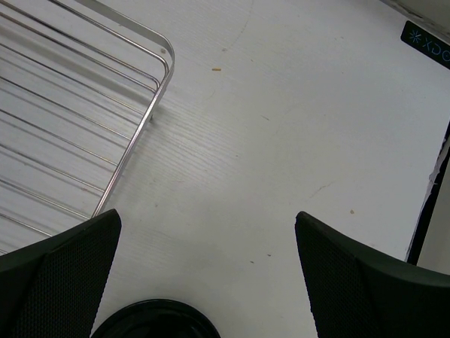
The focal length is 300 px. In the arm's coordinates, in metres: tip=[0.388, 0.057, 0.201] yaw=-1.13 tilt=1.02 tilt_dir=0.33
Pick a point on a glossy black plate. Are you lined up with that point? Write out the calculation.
Glossy black plate: pixel (159, 335)
Spot straight below the gripper: (184, 219)
Gap right in the image ≈ -0.025 m
Gap up in the image ≈ -0.121 m
Image right, in the arm's axes = (cos(yaw), sin(yaw)) = (cos(-1.13), sin(-1.13)) = (0.427, -0.904)
Image up, in the arm's axes = (-sin(yaw), cos(yaw)) = (0.904, 0.427)
Move = gap right × image right + gap up × image up = -0.025 × (0.427, -0.904) + (-0.121) × (0.904, 0.427) = (-0.120, -0.029) m
Target = tip + move = (0.388, 0.057) + (-0.120, -0.029) = (0.268, 0.028) m
Length of the move = √((-0.120)² + (-0.029)²) = 0.123 m
Lined up (within 0.02 m)? 0.123 ≥ 0.02, so no
